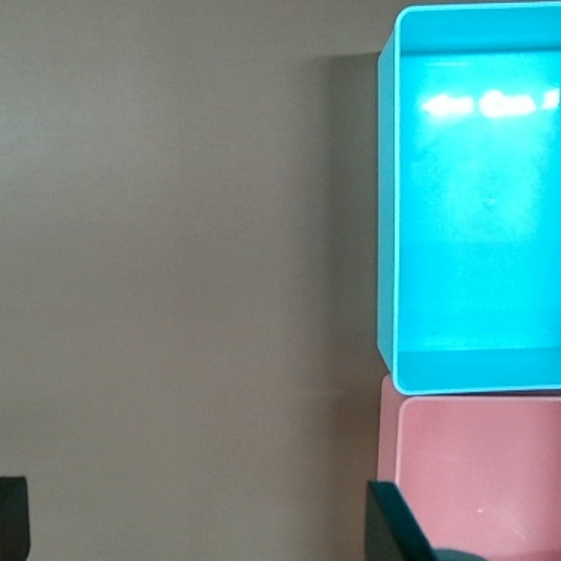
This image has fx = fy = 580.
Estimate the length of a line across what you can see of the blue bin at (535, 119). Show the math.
Real span ≈ 31.6 cm
Edge pixels: (538, 3), (538, 388)
Apparent span = 388 - 3 = 385 px
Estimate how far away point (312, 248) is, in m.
0.577
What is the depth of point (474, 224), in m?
0.572
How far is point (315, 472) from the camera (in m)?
0.612
